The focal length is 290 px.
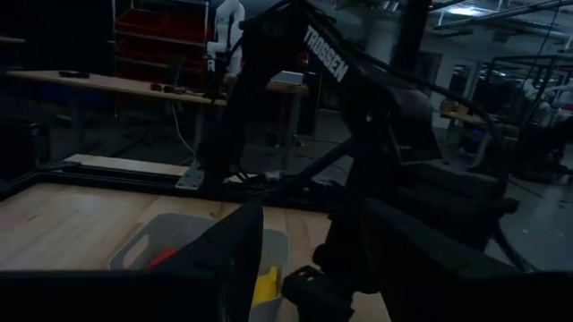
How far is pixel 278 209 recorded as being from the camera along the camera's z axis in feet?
2.18

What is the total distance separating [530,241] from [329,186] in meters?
2.94

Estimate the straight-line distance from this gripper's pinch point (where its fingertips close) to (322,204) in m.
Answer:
0.58

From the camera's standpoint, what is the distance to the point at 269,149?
3.63m

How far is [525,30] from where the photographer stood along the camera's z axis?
4194 millimetres

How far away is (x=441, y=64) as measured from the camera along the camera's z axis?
15.002 ft

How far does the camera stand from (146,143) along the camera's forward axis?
3.47m

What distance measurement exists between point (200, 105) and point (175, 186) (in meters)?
2.59

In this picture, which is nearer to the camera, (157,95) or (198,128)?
(157,95)

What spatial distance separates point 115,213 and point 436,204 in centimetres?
55.5

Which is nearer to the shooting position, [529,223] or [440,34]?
[529,223]

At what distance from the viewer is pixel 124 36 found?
3558 millimetres

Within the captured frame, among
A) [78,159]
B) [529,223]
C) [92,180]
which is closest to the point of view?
[92,180]

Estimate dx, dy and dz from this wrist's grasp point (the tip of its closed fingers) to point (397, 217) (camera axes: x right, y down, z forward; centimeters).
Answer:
(2.3, -0.3, -2.2)

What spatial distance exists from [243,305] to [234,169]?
2.044 ft

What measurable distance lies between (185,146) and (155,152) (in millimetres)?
381

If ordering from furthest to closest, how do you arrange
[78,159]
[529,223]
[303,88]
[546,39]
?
[546,39] > [529,223] > [303,88] > [78,159]

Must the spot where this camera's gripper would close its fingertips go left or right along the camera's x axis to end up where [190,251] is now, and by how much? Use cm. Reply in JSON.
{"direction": "left", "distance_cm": 3.3}

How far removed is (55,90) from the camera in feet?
10.35

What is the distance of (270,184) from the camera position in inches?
29.09

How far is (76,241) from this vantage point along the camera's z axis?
458 millimetres

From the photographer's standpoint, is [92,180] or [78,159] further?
[78,159]

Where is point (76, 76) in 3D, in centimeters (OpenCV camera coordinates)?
(-206.6, -84.9, 279.2)

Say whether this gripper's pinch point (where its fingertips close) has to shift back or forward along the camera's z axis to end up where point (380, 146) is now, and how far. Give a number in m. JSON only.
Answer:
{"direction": "forward", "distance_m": 0.150}

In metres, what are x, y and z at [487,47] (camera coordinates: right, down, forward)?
(3.020, -1.760, 4.356)

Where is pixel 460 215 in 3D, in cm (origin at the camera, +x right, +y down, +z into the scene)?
(12.6, 3.8, 21.1)

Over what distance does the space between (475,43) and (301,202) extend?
5048 millimetres
